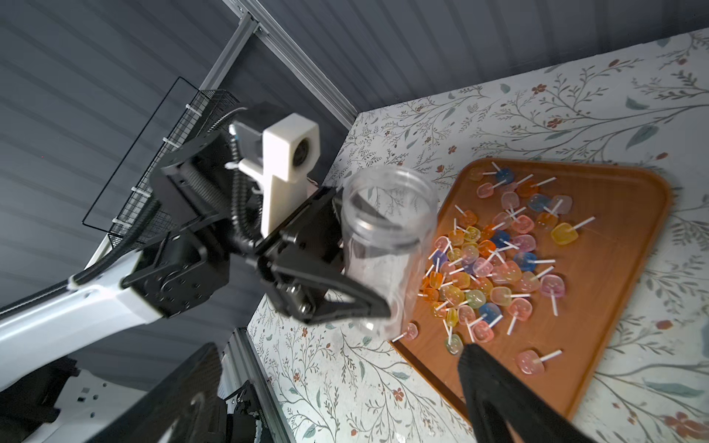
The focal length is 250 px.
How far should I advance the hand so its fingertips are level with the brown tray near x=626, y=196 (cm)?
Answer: approx. 17.9 centimetres
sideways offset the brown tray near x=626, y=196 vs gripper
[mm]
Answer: right: 292 millimetres
